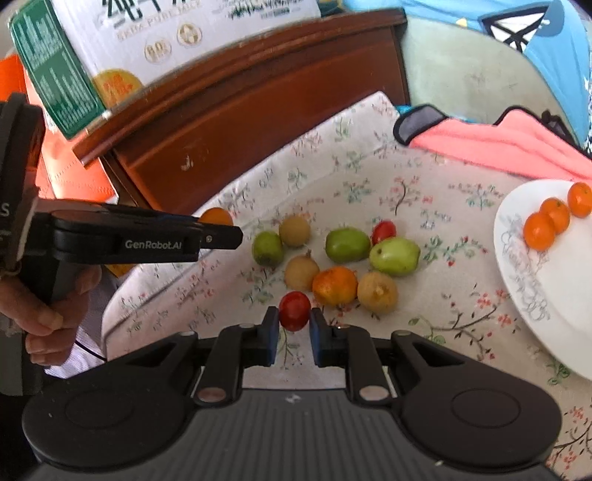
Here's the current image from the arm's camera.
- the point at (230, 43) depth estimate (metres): 0.26
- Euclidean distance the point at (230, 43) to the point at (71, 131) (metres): 0.21
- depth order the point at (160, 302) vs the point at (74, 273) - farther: point at (160, 302)
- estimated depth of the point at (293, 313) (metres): 0.13
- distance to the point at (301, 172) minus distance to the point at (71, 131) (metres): 0.13
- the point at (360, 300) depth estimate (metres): 0.18
